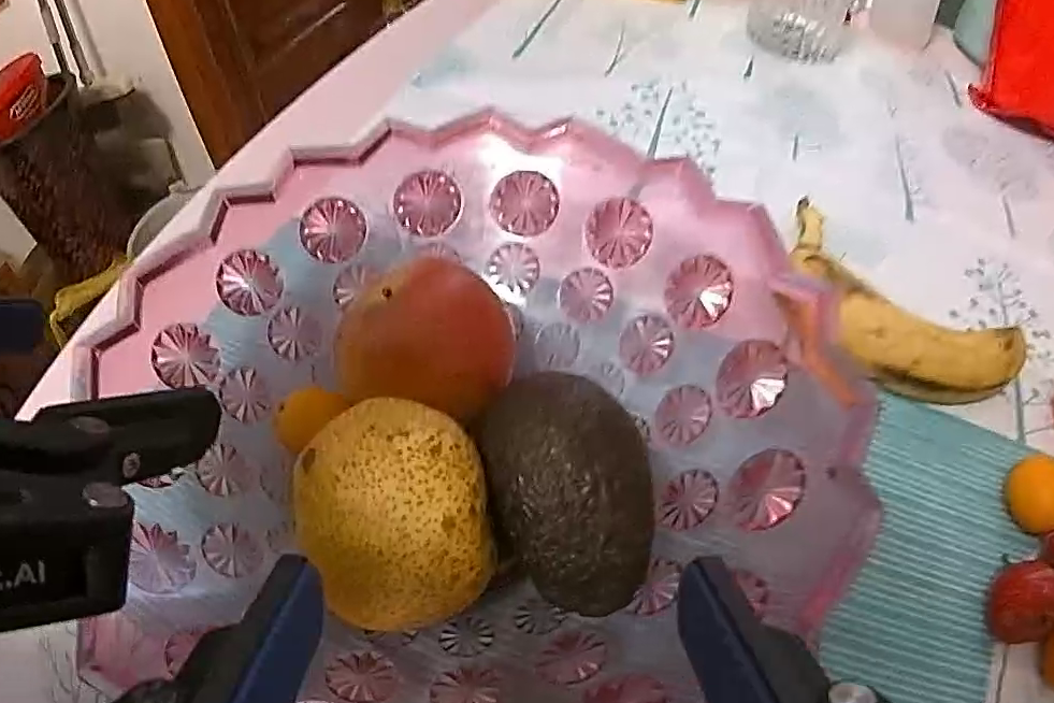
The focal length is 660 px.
> If things can only be pushed rightward in the camera's view, which of the dark avocado or the yellow pear should be pushed to widen the gap between them?
the dark avocado
> If you tore the picture into two strips with a vertical tear separating the dark avocado from the banana, which strip would the banana be on, the right or left strip?
right
> In pixel coordinates, is x of the yellow pear minus x of the banana negative or positive?
negative
